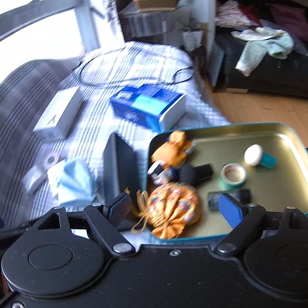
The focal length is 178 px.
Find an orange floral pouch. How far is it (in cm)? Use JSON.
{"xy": [173, 208], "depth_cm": 23.2}
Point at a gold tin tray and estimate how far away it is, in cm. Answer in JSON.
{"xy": [289, 141], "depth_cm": 31.9}
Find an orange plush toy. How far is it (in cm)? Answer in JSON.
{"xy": [173, 149], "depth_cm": 29.5}
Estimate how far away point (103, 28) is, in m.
1.040
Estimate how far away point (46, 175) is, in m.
0.327
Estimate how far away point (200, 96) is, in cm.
48.9
